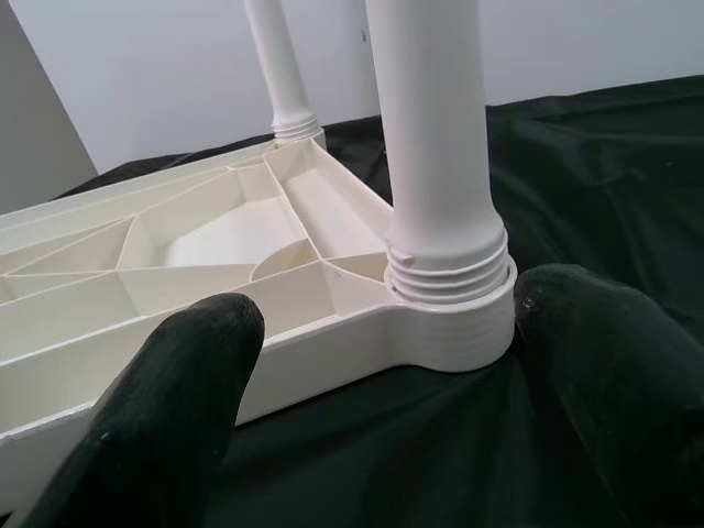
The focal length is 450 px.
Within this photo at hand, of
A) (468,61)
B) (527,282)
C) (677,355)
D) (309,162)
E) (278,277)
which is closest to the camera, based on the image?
(677,355)

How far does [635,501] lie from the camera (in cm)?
6.7

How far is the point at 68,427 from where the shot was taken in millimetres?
145

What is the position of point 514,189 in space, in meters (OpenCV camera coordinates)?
(0.124, -0.054, 0.337)

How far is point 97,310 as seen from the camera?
0.233m

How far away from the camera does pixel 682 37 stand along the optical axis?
1.535ft

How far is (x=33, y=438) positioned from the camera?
0.143 m

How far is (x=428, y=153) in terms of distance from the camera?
14.5cm

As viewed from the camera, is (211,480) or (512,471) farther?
(512,471)

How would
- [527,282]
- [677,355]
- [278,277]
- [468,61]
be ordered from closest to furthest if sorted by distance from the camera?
[677,355], [527,282], [468,61], [278,277]

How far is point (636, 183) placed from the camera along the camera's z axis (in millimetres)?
314

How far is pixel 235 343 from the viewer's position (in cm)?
8.4

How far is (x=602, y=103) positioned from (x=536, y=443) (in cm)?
46.4

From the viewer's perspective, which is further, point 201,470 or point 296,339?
point 296,339

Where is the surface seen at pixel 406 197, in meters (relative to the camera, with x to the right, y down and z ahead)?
(0.020, -0.022, 0.158)

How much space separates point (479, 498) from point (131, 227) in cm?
30.0

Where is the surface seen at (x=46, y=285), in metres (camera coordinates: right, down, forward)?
(-0.178, 0.014, 0.258)

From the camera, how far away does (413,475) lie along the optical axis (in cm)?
13.8

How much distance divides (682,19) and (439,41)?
497 millimetres

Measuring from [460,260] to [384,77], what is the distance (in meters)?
0.066

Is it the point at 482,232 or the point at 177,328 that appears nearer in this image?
the point at 177,328

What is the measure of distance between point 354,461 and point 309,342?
43 millimetres

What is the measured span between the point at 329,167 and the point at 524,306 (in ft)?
1.006
